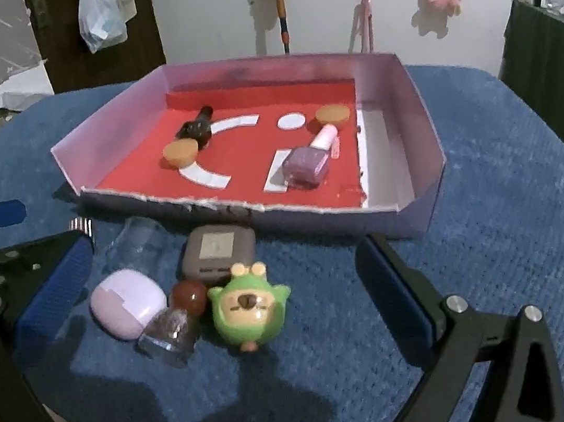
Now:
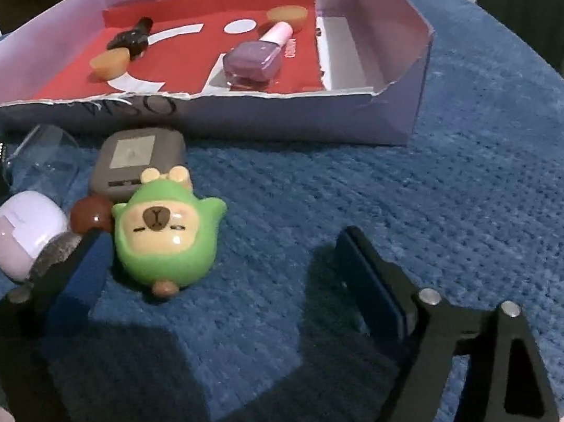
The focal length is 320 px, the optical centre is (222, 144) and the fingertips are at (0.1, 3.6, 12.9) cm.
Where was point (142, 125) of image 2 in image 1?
[221, 222]
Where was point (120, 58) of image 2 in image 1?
[190, 149]
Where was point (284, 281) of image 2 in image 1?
[328, 341]
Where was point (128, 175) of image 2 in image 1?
[215, 264]
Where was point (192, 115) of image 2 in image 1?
[263, 219]
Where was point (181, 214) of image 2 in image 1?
[263, 298]
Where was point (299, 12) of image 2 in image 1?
[342, 112]
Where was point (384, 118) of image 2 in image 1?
[406, 222]
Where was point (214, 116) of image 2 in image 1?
[280, 221]
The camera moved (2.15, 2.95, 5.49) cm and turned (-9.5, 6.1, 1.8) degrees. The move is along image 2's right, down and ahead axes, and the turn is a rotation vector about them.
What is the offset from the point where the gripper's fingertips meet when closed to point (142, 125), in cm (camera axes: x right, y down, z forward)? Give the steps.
In image 1: (221, 222)
Lens distortion: small
With the camera's turn undone = (221, 222) rotated by (9.5, -6.1, -1.8) degrees = (189, 168)
Shift in x = 189 - 142 = 47 px
Pixels from centre = 189 - 222 = -33 px
Depth = (focal length · move right - pixels from centre · move ahead) / shift = (320 · 2.15 - (-33) · 5.49) / 47 = (688 - (-181.17)) / 47 = 869.17 / 47 = 18.5 cm
Right of the camera = (x - centre x) · depth / focal length = (142 - 222) · 18.5 / 320 = -4.6 cm
Down from the camera = (y - centre y) · depth / focal length = (125 - 144) · 18.5 / 320 = -1.1 cm
Offset = (right, down, depth) - fingertips = (-4.6, -1.1, 18.5) - (0.1, 3.6, 12.9) = (-4.7, -4.7, 5.6) cm
Would closing now pinch that exact spot? no
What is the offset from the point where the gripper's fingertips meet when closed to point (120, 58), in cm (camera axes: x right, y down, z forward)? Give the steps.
In image 1: (190, 149)
Lens distortion: too large to triangulate
Depth ≈ 26.3 cm
Right of the camera ≈ -8.9 cm
Down from the camera ≈ -7.6 cm
Offset = (right, down, depth) - fingertips = (-8.9, -7.6, 26.3) - (0.1, 3.6, 12.9) = (-9.0, -11.2, 13.4) cm
Would closing now pinch that exact spot? no
